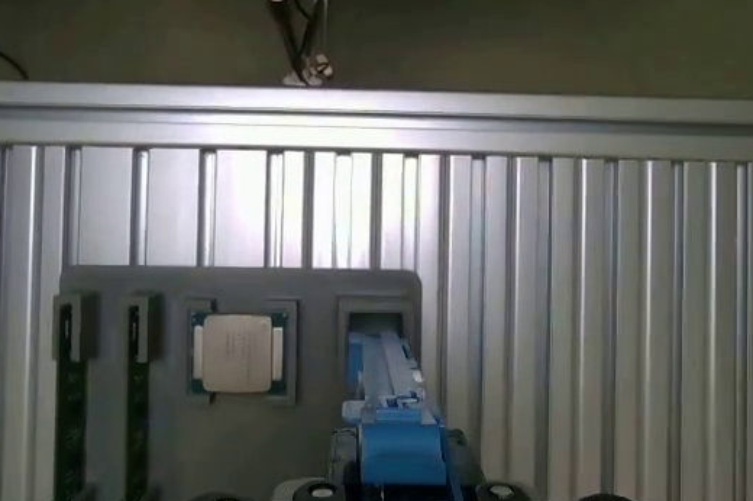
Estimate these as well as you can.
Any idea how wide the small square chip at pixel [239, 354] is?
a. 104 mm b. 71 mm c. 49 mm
c
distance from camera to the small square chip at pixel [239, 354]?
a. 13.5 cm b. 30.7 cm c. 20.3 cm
b
